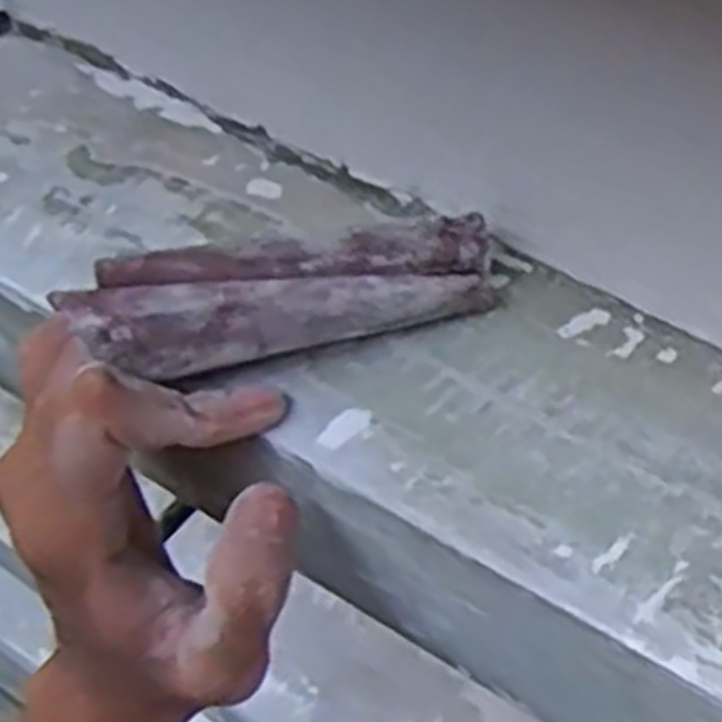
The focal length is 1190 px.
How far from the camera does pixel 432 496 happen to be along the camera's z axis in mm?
286

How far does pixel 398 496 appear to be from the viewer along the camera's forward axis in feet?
0.94

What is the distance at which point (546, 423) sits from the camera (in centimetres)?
29.6

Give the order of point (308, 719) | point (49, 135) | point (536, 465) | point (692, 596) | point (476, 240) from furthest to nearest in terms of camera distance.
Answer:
point (308, 719) > point (49, 135) > point (476, 240) > point (536, 465) > point (692, 596)

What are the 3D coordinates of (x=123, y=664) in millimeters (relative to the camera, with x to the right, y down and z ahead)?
(-64, 81, 321)

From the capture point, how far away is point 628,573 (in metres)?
0.27

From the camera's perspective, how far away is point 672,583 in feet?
0.86

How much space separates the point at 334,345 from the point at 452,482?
0.05 m

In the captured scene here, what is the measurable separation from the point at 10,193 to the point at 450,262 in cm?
14.3

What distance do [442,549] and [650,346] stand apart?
7.9 cm

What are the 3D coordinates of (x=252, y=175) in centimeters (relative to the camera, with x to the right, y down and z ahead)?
(-3.2, -5.5, 37.2)

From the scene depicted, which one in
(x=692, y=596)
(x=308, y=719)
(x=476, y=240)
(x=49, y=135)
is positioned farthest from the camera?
(x=308, y=719)

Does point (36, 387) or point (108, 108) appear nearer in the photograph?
point (36, 387)

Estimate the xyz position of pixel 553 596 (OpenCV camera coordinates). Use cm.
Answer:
(4.4, 5.3, 26.4)

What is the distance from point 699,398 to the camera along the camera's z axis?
0.30m

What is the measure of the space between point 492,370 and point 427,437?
27mm

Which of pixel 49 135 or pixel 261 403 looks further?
pixel 49 135

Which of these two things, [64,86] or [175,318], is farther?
[64,86]

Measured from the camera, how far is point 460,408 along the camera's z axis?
0.994 feet

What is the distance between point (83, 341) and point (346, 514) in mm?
76

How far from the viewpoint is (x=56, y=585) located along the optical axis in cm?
31.5

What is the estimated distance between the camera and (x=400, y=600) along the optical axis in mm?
325

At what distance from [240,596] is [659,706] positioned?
4.14 inches
